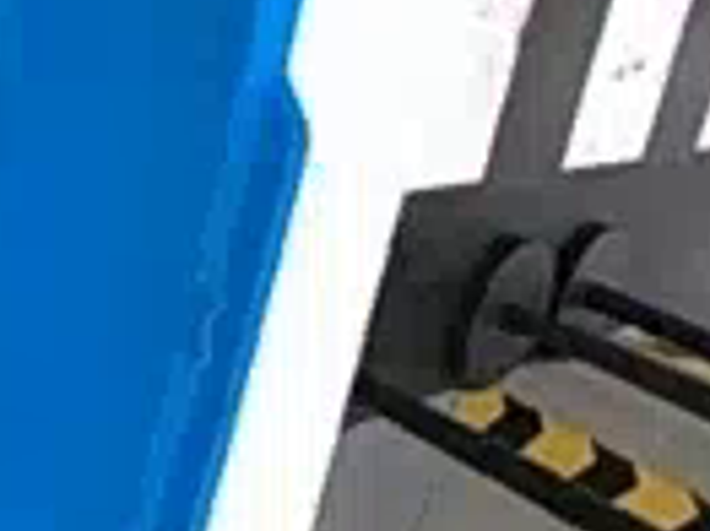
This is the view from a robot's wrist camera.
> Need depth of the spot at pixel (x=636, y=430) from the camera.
100.3 in.
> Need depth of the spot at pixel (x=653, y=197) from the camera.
118.6 in.
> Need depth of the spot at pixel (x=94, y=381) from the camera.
10.0 in.
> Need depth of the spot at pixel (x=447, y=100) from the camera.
80.5 in.
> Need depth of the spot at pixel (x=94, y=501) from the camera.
10.2 in.
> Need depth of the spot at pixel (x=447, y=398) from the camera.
98.2 in.
